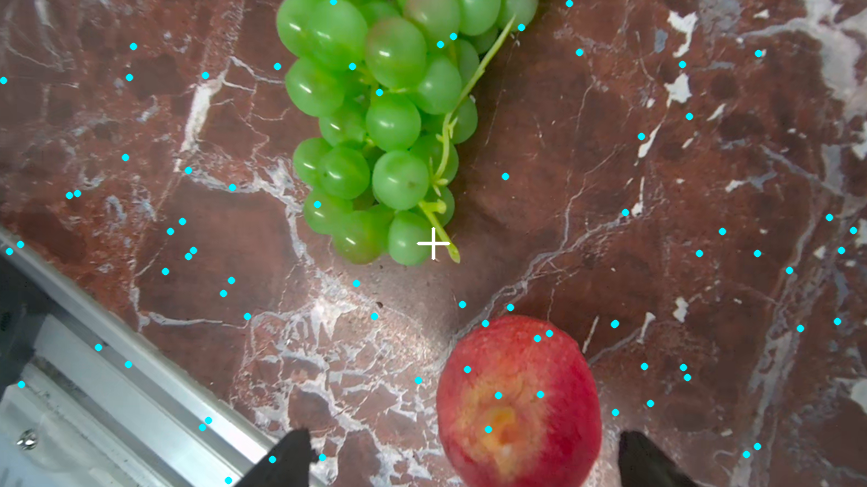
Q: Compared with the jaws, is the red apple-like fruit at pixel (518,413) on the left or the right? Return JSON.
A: {"value": "right"}
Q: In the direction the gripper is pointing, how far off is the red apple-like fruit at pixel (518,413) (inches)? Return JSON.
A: {"value_in": 0.5}
